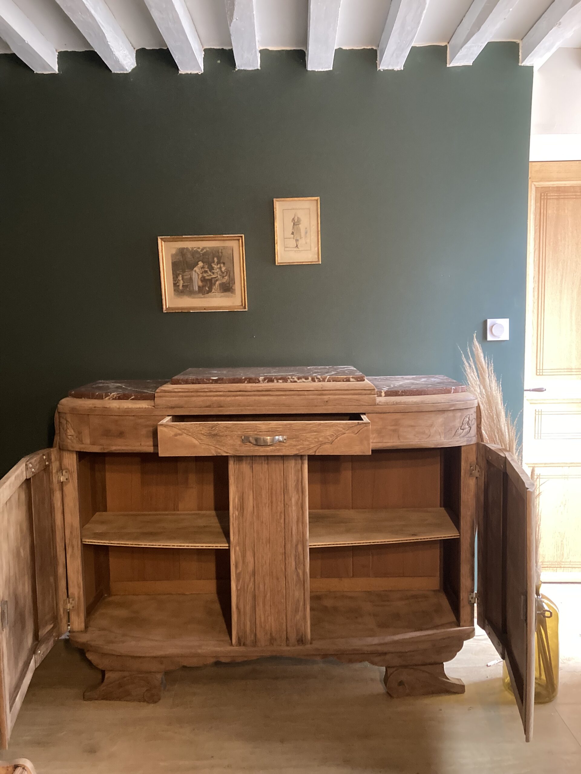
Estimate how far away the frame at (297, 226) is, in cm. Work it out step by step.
Opposite edges: (297, 197), (297, 264)
Actual size ≈ 24.9 cm
Size in the image = 264 − 197 = 67 px
Focal length ≈ 630 px
Depth = focal length × actual size / size in the image = 630 × 24.9 / 67 = 234.1 cm
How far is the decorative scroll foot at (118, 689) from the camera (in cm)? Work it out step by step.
Opposite edges: (84, 692), (161, 695)
Actual size ≈ 26.1 cm
Size in the image = √((161 − 84)² + (695 − 692)²) = 77 px
Depth = focal length × actual size / size in the image = 630 × 26.1 / 77 = 213.5 cm
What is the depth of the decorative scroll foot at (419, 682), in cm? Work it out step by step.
Opposite edges: (384, 684), (460, 679)
Actual size ≈ 26.1 cm
Size in the image = √((460 − 384)² + (684 − 679)²) = 76 px
Depth = focal length × actual size / size in the image = 630 × 26.1 / 76 = 216.4 cm
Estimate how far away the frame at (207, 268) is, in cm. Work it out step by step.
Opposite edges: (160, 271), (245, 271)
Actual size ≈ 32.1 cm
Size in the image = 245 − 160 = 85 px
Depth = focal length × actual size / size in the image = 630 × 32.1 / 85 = 237.9 cm
